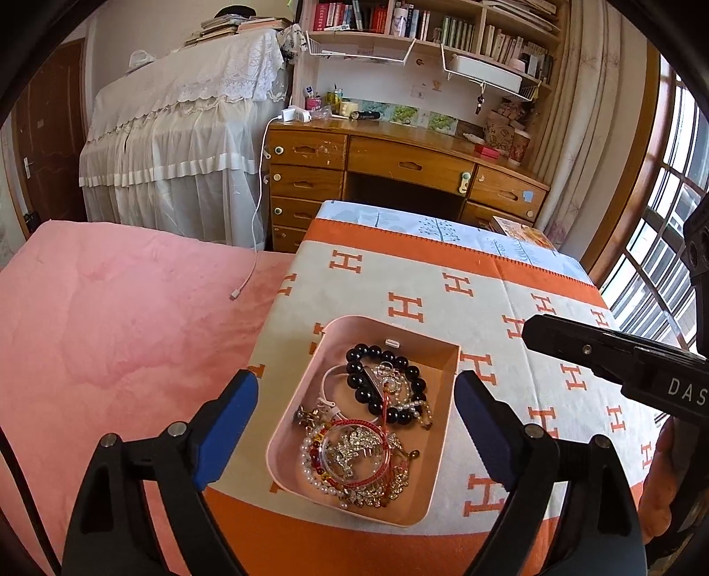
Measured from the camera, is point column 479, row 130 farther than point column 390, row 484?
yes
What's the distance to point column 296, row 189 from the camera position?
about 109.3 cm
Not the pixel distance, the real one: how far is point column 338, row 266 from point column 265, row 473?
about 29.2 cm
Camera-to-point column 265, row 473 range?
about 19.5 cm
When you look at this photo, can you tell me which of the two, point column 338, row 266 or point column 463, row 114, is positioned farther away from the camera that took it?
point column 463, row 114
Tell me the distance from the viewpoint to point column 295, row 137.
about 92.5 cm
